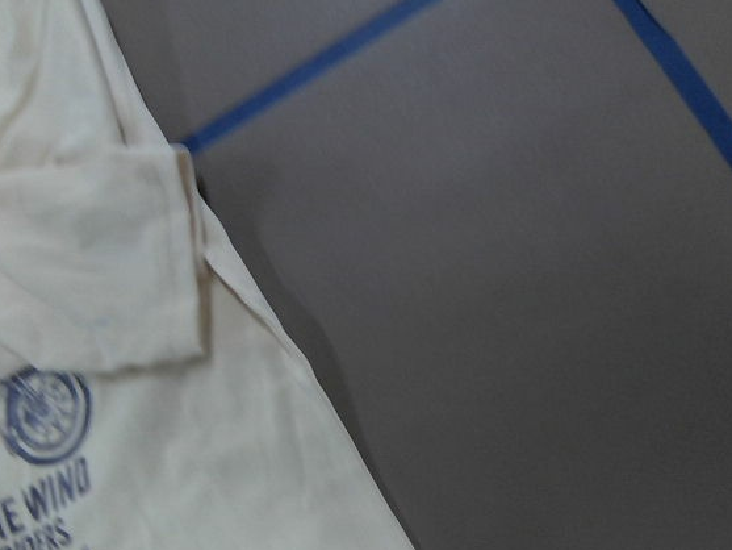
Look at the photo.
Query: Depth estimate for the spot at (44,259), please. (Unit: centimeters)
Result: The spot at (44,259) sits about 28.7 cm away.
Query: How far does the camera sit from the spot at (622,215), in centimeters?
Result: Somewhere near 24.0 cm.
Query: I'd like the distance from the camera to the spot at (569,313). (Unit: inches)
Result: Estimated at 9.4 in.
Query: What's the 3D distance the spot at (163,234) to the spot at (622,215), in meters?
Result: I get 0.193 m.
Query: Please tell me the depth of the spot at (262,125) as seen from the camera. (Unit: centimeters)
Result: Close to 27.7 cm.
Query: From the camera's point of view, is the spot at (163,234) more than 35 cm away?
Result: No
